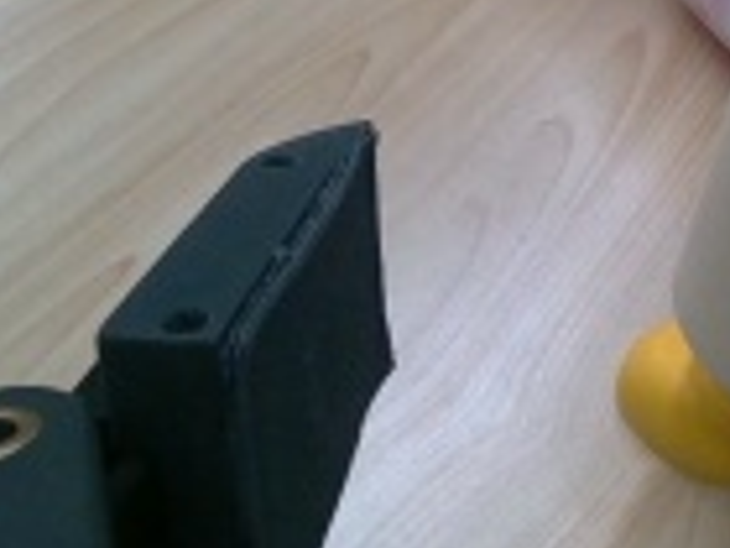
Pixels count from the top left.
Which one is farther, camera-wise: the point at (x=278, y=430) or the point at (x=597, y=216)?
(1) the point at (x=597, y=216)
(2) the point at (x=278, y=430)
1
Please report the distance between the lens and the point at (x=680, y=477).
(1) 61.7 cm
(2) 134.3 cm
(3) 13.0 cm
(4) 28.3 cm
4
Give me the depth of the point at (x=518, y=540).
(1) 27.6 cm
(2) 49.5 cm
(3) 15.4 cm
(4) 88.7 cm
1
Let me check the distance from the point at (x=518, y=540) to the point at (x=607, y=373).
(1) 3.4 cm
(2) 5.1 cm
2
